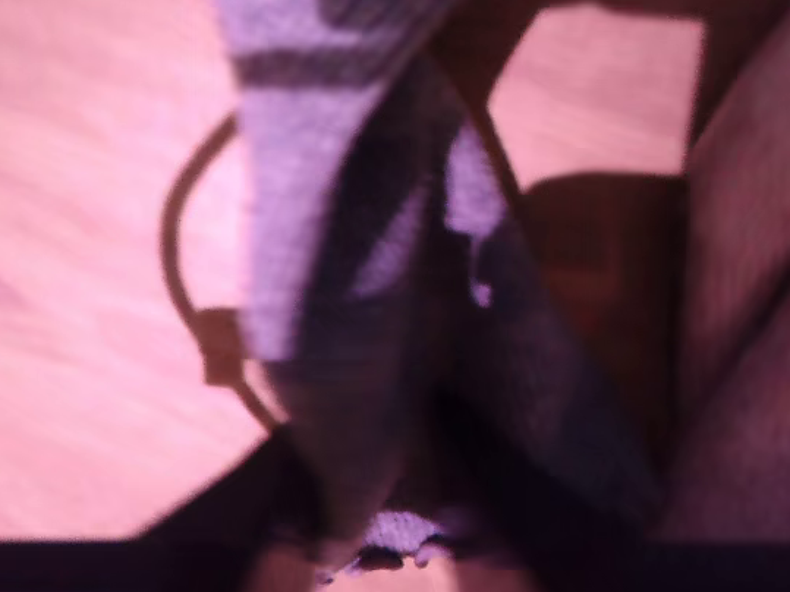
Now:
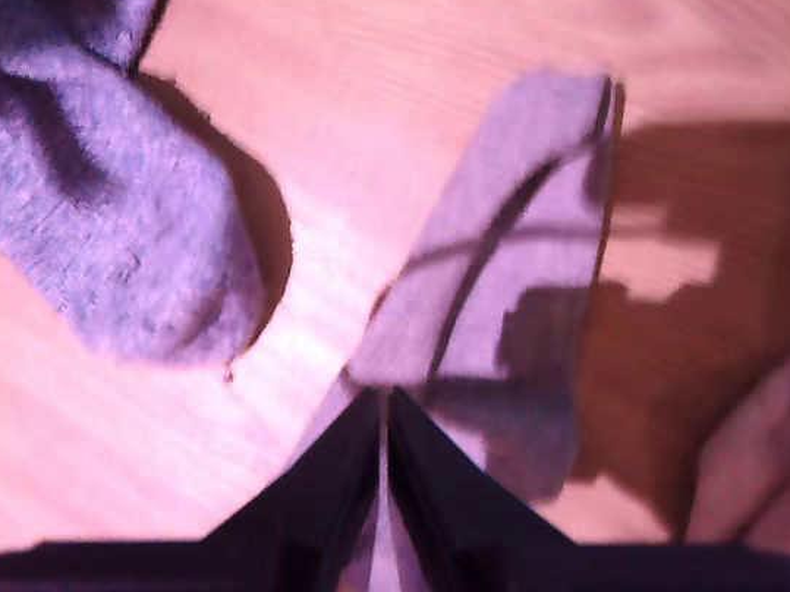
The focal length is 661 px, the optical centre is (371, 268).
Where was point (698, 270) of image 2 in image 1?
out of view
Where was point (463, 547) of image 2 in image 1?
on the gripper
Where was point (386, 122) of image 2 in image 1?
out of view
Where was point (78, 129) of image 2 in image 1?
out of view
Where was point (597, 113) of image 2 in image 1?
out of view
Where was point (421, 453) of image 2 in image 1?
on the gripper
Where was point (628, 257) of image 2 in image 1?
out of view
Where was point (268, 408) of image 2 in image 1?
out of view
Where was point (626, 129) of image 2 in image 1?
out of view
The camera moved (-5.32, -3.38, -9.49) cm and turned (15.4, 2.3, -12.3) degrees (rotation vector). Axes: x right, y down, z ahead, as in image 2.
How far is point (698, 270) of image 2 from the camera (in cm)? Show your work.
Match in image 1: out of view, so can't triangulate
Depth ~ 21.3 cm
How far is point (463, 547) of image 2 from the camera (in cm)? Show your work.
Match in image 1: it moves with the camera, so can't triangulate
Depth ~ 7.4 cm
